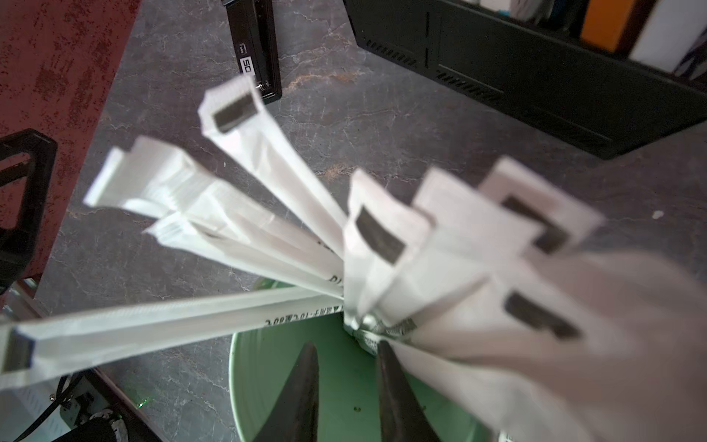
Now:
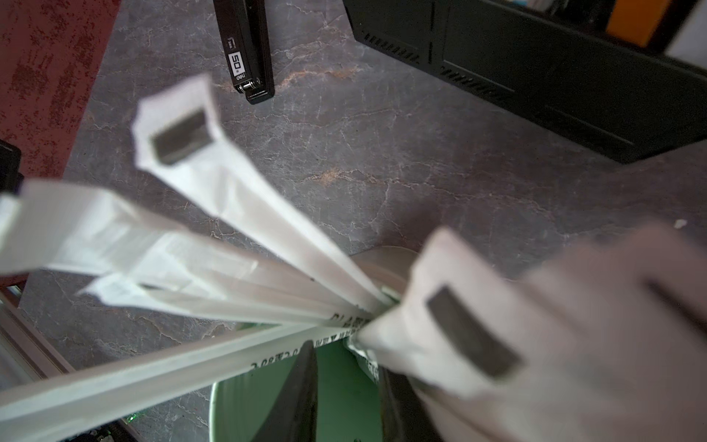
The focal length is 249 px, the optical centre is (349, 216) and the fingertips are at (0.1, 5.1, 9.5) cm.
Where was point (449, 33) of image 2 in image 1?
[443, 40]
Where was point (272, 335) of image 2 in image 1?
[284, 296]
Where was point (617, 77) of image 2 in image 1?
[592, 79]
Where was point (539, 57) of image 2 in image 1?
[524, 61]
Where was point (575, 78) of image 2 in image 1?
[556, 80]
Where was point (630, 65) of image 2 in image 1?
[601, 68]
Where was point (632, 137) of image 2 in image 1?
[610, 134]
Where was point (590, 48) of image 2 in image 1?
[566, 53]
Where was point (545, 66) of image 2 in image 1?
[530, 70]
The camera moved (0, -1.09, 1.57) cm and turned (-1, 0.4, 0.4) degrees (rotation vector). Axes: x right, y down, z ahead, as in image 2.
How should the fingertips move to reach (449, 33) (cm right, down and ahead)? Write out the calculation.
In image 1: (443, 40)
Lens distortion: small
Corrected for the turn = (443, 40) rotated by (1, -0.4, -0.4) degrees = (441, 33)
Disparity in x = 441 - 449 = -8 px, too small to triangulate
Depth by eye: about 17.3 cm
Right of the camera: about 7.0 cm
Down from the camera: about -11.9 cm
Offset = (right, down, depth) - fingertips = (7.0, -11.9, 17.3) - (0.1, 5.1, 9.5) = (6.9, -17.0, 7.8) cm
Would the fingertips close on that exact spot? no
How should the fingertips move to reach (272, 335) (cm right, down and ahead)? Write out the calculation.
In image 1: (284, 296)
Lens distortion: small
Corrected for the turn = (284, 296) rotated by (1, -0.4, -0.4) degrees = (283, 292)
Disparity in y = 292 - 335 = -43 px
Pixels from centre = 292 - 216 = 76 px
Depth = (focal length * move down - pixels from centre * move ahead) / disparity = (249 * (-1.09) - 76 * 1.57) / (-43) = (-271.41 - 119.32) / (-43) = -390.73 / (-43) = 9.1 cm
Right of the camera: about -2.8 cm
Down from the camera: about 4.0 cm
Offset = (right, down, depth) - fingertips = (-2.8, 4.0, 9.1) - (0.1, 5.1, 9.5) = (-2.9, -1.1, -0.4) cm
Would the fingertips close on that exact spot? maybe
